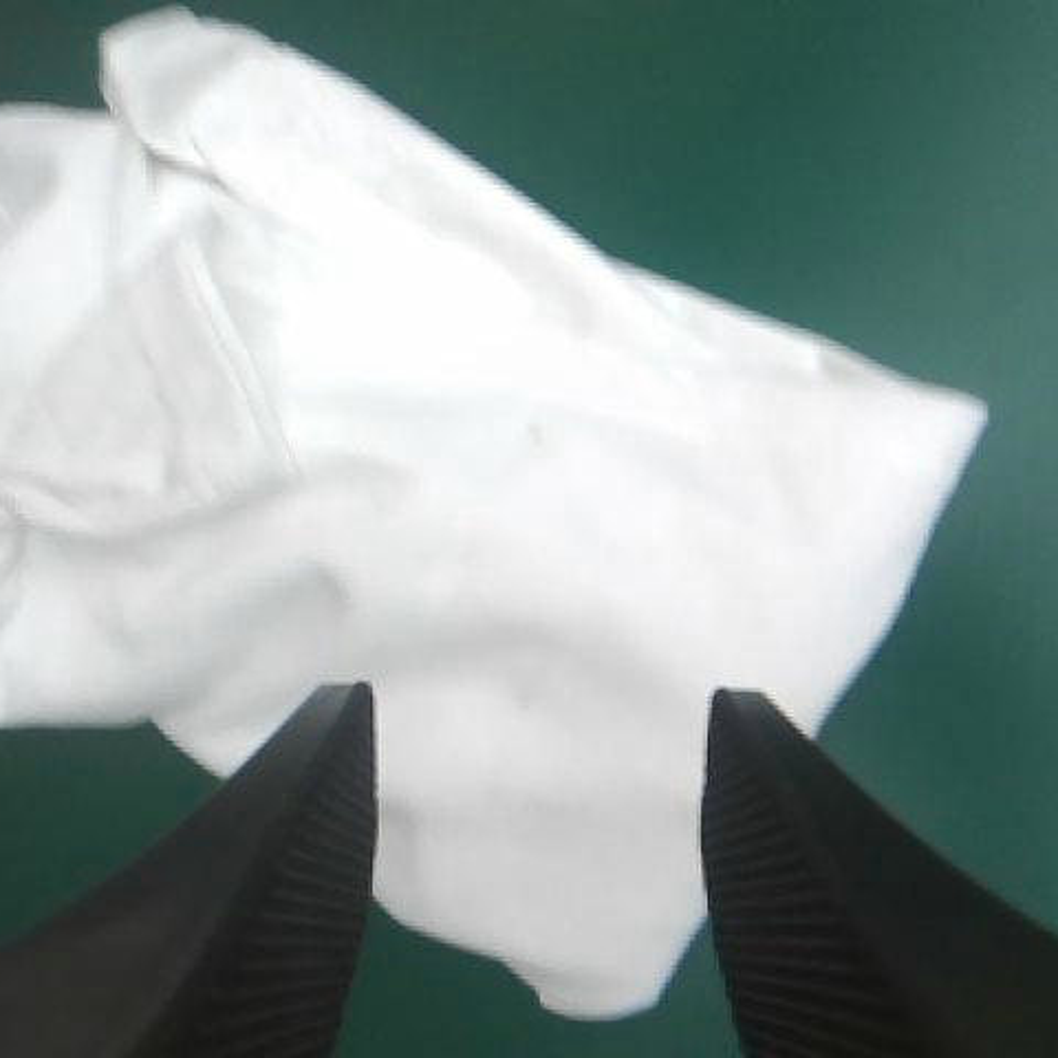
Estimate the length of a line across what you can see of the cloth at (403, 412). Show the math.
Actual size ≈ 17.3 cm
Opposite edges: (219, 772), (515, 195)
Size in pixels = sqrt((515 - 219)^2 + (772 - 195)^2) = 648 px
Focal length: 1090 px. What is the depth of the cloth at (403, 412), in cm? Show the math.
Distance = focal length * actual size / size in pixels = 1090 * 17.3 / 648 = 29.1 cm
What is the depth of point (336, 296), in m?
0.29
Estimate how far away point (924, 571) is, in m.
0.25
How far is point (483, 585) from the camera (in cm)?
27.0
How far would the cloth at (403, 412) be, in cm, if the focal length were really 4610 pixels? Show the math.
Distance = focal length * actual size / size in pixels = 4610 * 17.3 / 648 = 123.1 cm
